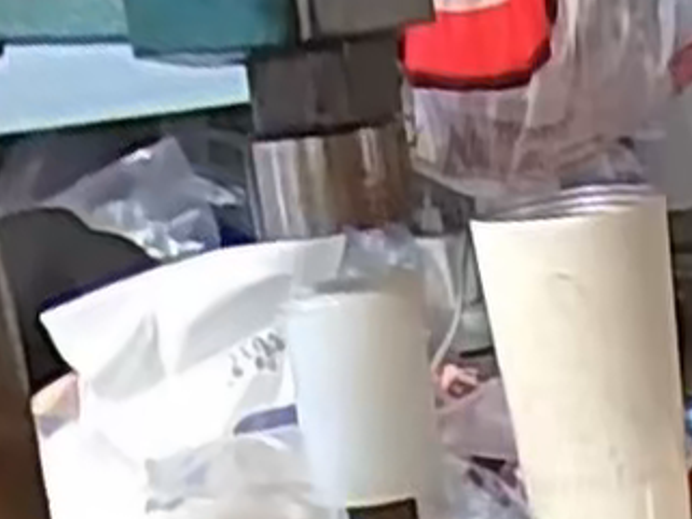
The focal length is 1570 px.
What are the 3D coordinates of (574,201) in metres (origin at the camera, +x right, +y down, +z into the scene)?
(0.098, -0.025, 0.668)

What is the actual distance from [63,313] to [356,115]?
1.324 feet

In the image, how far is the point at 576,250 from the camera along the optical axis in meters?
0.60

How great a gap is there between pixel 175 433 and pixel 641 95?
270 millimetres

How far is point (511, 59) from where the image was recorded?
27.24 inches

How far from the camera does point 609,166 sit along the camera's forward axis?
2.842 feet

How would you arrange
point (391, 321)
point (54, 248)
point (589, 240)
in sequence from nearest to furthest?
point (391, 321)
point (589, 240)
point (54, 248)

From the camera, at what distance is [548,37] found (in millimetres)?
675

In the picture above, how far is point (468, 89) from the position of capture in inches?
27.78

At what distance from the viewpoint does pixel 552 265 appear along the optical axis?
608 mm

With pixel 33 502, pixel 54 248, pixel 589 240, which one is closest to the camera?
pixel 33 502

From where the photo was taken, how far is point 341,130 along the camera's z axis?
0.28m

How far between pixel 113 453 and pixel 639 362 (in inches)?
8.56

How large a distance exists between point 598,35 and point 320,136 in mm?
446

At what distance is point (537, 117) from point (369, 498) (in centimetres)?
44.7

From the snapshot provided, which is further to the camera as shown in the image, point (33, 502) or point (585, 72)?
point (585, 72)

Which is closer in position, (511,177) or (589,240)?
(589,240)

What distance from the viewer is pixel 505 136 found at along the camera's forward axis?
0.73 m

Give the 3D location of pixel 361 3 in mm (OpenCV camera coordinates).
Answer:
(3, -45, 277)

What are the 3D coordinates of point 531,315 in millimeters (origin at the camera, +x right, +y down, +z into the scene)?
(73, 22, 619)

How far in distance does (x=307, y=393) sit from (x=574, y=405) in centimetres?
34.0

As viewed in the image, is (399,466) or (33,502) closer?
(399,466)

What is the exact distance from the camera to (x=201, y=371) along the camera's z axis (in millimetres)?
682
